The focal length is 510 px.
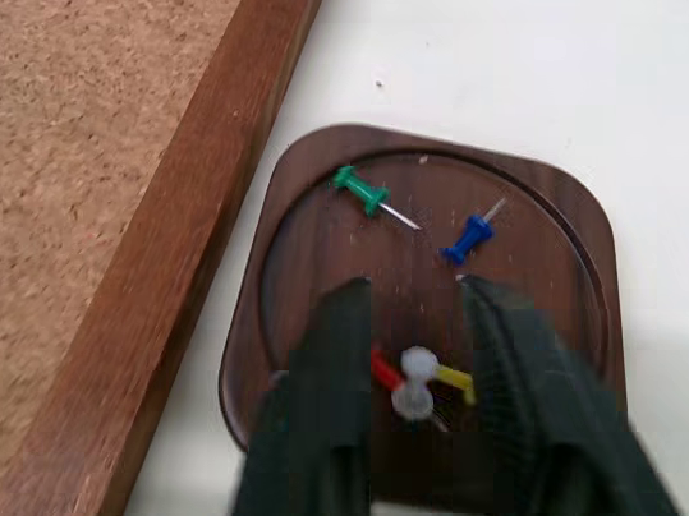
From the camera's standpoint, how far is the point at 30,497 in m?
0.090

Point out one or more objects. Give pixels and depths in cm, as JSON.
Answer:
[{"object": "tray", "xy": [564, 227], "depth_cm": 13.1}]

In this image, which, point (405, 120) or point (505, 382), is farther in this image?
point (405, 120)

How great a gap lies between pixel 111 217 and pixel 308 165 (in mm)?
47

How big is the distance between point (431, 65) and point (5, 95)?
4.71 inches

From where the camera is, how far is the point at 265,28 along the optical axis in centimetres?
14.0

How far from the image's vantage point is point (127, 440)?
0.094 metres

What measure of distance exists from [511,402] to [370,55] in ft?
0.420

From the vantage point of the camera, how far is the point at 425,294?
0.394ft

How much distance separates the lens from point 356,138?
13.2 cm

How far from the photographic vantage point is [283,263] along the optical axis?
0.382ft

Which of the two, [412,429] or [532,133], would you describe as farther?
[532,133]

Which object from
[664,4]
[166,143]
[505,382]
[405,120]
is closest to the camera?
[505,382]

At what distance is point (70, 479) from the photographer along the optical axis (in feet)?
0.299

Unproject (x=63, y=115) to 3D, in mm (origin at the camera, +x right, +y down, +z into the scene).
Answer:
(-68, -35, 124)

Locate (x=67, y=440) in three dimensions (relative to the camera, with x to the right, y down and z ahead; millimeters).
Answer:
(-51, 33, 94)

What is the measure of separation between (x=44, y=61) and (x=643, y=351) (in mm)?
172

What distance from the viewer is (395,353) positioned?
11.3 cm
